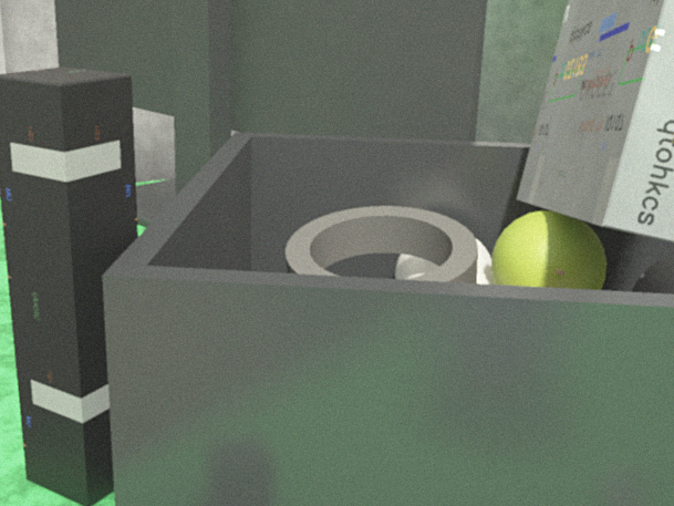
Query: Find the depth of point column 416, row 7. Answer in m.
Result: Maybe 0.624 meters.
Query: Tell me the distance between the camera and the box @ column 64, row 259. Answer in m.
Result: It's about 0.348 meters away.
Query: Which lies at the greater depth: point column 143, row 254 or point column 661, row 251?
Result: Point column 661, row 251 is more distant.
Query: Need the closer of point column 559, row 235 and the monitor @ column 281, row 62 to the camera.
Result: Point column 559, row 235 is closer.
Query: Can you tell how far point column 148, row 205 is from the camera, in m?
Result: Estimated at 0.825 meters.
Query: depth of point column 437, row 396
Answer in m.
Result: 0.335 meters, roughly.
